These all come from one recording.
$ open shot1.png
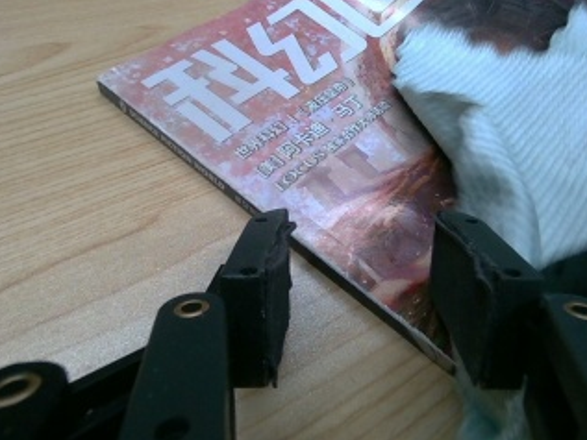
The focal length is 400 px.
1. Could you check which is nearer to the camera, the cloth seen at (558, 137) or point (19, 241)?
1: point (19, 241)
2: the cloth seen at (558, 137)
1: point (19, 241)
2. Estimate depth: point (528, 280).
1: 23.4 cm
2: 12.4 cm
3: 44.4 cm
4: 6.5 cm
4: 6.5 cm
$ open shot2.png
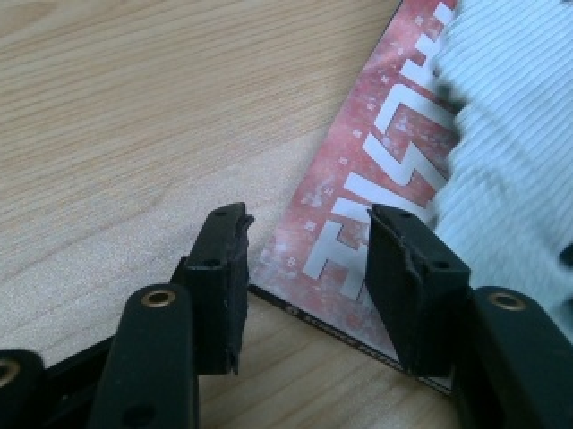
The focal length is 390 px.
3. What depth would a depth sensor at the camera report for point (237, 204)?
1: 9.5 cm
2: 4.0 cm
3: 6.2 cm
1: 9.5 cm
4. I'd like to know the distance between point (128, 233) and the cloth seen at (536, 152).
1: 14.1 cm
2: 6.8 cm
1: 14.1 cm
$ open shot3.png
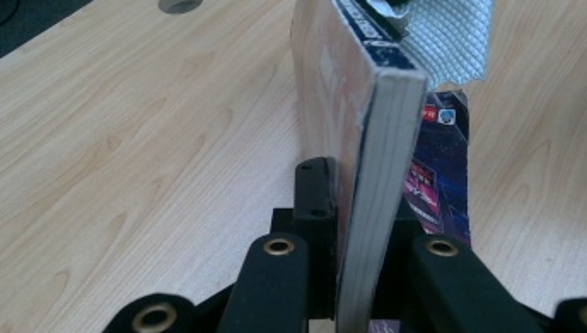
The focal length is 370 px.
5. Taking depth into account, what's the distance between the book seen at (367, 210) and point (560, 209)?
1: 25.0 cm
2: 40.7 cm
1: 25.0 cm
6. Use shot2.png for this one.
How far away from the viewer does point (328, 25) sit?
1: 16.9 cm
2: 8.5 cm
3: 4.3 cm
1: 16.9 cm
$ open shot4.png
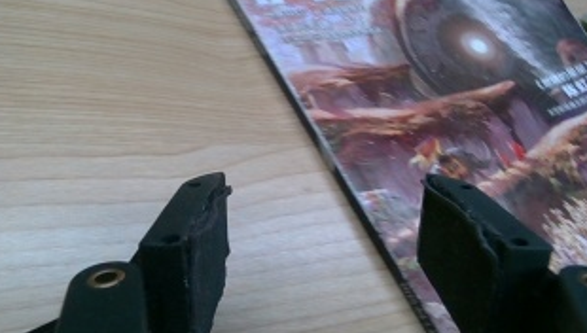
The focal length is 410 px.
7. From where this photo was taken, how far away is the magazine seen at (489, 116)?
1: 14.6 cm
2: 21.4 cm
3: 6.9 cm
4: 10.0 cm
2: 21.4 cm
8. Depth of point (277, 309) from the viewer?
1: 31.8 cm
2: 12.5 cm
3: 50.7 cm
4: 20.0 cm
2: 12.5 cm
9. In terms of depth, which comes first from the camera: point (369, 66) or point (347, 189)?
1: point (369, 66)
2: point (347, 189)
2: point (347, 189)
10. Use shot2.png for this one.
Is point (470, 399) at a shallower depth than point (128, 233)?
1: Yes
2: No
1: Yes
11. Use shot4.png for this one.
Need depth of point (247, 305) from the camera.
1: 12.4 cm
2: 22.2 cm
1: 12.4 cm
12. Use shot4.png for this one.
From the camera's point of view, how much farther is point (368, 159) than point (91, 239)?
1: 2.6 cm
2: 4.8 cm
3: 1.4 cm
2: 4.8 cm
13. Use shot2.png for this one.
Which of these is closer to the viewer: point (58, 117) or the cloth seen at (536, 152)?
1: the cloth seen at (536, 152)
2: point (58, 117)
2: point (58, 117)
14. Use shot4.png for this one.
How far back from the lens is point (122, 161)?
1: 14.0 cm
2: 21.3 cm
1: 14.0 cm
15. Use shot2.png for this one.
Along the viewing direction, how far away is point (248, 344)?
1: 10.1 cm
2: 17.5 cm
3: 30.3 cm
1: 10.1 cm
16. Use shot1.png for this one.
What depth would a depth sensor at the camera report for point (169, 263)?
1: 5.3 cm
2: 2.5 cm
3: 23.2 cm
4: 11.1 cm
4: 11.1 cm
